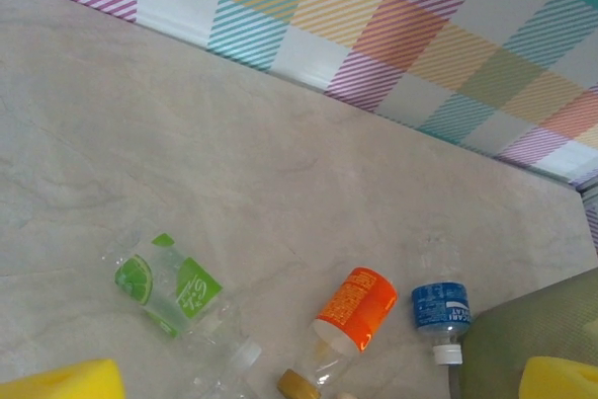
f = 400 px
In a horizontally mirrored copy of this shot, the close bottle at (x=345, y=326) sits on which side of the green label at (x=196, y=286), left or right?
Answer: left
Reading the image from its right edge, does the red-and-yellow label at (x=358, y=308) come later than the green label at (x=196, y=286)?
Answer: no
